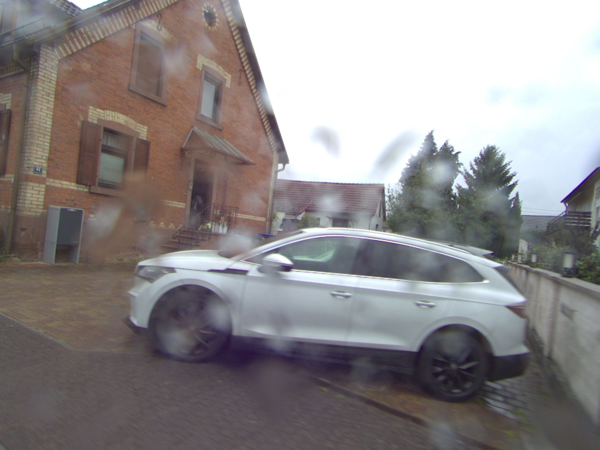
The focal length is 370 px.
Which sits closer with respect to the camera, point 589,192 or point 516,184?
point 589,192

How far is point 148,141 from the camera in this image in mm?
10906

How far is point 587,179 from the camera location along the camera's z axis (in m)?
22.1

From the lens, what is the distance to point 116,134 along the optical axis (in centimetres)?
1000

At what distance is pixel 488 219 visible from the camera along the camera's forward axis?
152ft

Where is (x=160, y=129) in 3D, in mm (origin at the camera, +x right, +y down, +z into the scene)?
(-4252, -2790, 11251)

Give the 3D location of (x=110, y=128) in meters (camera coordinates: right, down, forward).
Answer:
(-5.07, -2.48, 9.84)

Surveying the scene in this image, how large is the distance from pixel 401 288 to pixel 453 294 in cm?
57

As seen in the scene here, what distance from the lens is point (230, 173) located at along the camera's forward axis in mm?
14120

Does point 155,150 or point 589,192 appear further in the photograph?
point 589,192

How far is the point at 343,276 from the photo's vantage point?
12.9ft

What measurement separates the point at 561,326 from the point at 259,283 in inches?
160

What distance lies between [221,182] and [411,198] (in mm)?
15955

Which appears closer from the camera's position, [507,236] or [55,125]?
[55,125]

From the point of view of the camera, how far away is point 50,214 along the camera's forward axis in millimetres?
8456

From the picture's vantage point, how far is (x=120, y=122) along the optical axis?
10054 mm

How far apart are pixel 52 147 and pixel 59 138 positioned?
270mm

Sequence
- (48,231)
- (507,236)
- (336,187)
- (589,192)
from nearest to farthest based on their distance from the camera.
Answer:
(48,231)
(589,192)
(336,187)
(507,236)

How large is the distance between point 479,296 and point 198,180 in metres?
13.0

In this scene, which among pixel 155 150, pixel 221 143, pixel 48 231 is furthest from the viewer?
pixel 221 143

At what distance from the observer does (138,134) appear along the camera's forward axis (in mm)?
10587

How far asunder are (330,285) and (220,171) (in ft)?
35.3

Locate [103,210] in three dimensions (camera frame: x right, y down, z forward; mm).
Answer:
(-5270, -365, 9800)
